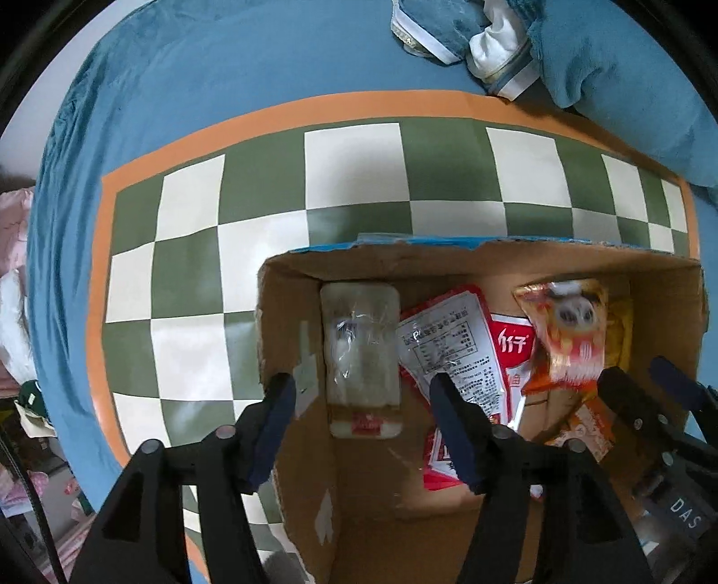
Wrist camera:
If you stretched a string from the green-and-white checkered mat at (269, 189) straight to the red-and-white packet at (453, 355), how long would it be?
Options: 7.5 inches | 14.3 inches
7.5 inches

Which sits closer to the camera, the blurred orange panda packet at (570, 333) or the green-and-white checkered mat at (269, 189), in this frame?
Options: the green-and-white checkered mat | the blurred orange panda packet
the blurred orange panda packet

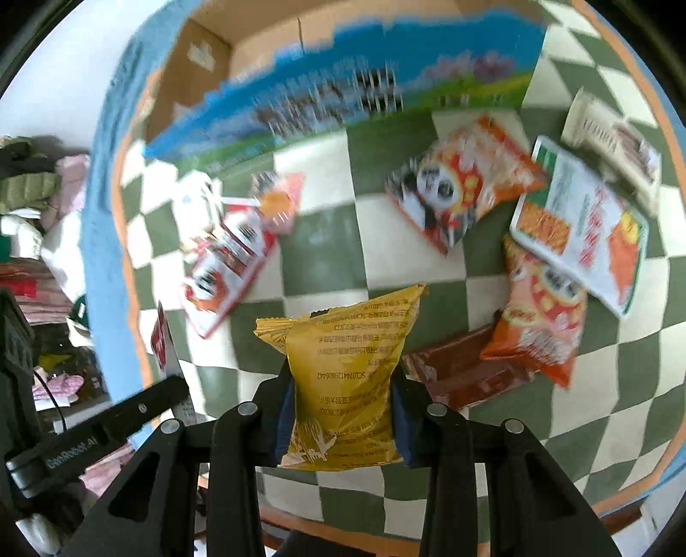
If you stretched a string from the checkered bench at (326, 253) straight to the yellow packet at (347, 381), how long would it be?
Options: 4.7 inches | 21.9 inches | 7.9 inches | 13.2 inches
4.7 inches

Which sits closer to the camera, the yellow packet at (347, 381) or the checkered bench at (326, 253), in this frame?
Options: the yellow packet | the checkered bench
the yellow packet

